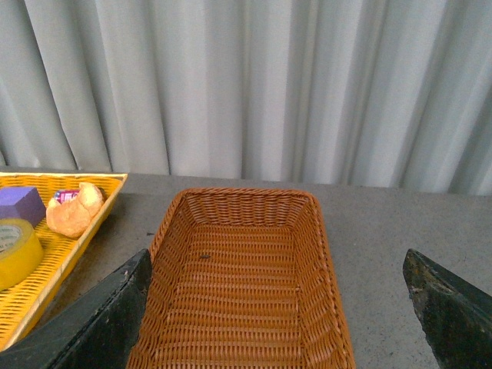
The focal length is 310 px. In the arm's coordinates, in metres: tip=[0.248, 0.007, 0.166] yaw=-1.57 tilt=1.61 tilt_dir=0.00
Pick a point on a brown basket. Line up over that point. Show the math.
Brown basket: pixel (231, 194)
Where the gripper would land: below the picture
Offset right in the picture: about -0.038 m
Offset up in the picture: about 0.385 m
Picture right, in the arm's axes = (cos(yaw), sin(yaw)) = (cos(-1.57), sin(-1.57)) = (0.001, -1.000)
Picture up, in the arm's axes = (-sin(yaw), cos(yaw)) = (1.000, 0.001)
Move = offset right * picture right + offset up * picture up = -0.038 * (0.001, -1.000) + 0.385 * (1.000, 0.001) = (0.385, 0.038) m
Target = tip + move = (0.248, 0.007) + (0.385, 0.038) = (0.633, 0.045) m
Distance to move = sqrt(0.385^2 + 0.038^2) = 0.387 m
Lined up already (within 0.02 m)? 0.387 >= 0.02, so no
